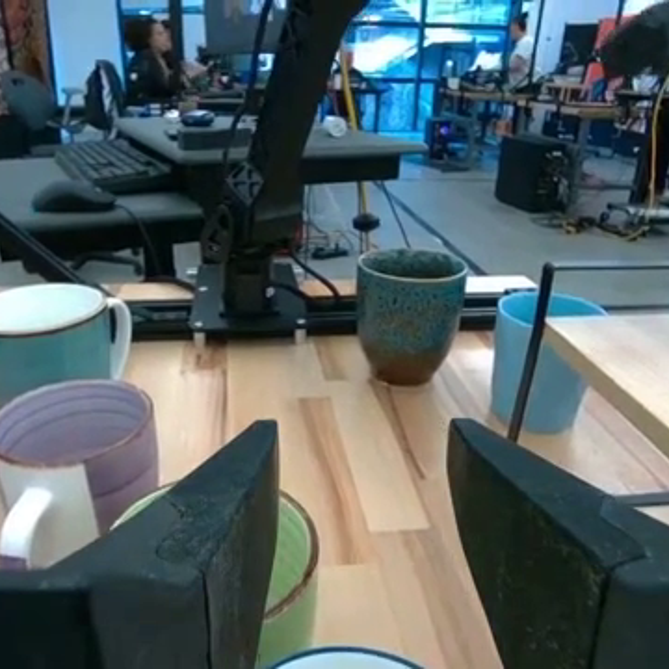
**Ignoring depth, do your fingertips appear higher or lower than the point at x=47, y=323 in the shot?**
Lower

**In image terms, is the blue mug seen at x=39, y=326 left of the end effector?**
Yes

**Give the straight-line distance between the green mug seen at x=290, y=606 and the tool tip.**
14 cm

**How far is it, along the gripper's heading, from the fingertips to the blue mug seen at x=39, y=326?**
27 cm

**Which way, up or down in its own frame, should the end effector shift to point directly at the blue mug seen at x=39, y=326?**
Down

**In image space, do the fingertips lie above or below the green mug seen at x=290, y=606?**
Above

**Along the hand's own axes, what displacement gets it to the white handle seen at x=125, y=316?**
Left 17 cm, down 10 cm, forward 38 cm

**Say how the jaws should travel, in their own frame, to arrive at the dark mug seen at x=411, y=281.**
Right 7 cm, down 8 cm, forward 40 cm

